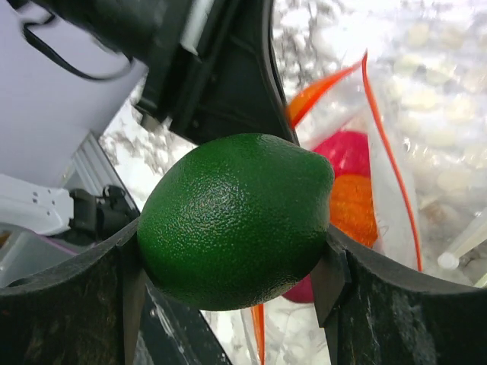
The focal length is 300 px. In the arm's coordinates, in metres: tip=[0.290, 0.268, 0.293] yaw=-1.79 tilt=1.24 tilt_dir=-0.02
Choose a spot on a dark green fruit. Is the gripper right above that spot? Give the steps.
Dark green fruit: pixel (233, 222)
Where the gripper would land: (231, 220)
Offset right in the image ~ 0.030 m
Offset up in the image ~ -0.011 m
Image right, in the arm's axes = (cos(yaw), sin(yaw)) = (cos(-1.79), sin(-1.79)) = (-0.217, -0.976)
Image up, in the arm's axes = (-sin(yaw), cos(yaw)) = (0.976, -0.217)
Move = offset right * image right + offset up * image up = 0.030 * (-0.217, -0.976) + (-0.011) * (0.976, -0.217) = (-0.017, -0.027) m
Target = tip + move = (0.290, 0.268) + (-0.017, -0.027) = (0.273, 0.241) m
Distance to move = sqrt((-0.017)**2 + (-0.027)**2) = 0.032 m
Lined up (within 0.02 m)? 0.032 >= 0.02, so no
